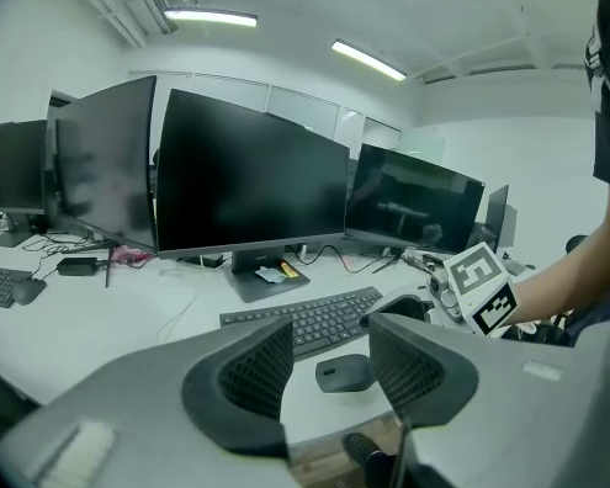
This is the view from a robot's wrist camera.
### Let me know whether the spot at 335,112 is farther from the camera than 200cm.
Yes

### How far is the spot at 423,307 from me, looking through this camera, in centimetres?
22cm

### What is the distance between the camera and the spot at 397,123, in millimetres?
2871mm

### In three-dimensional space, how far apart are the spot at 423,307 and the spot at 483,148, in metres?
3.20m

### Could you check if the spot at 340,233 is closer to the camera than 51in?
Yes

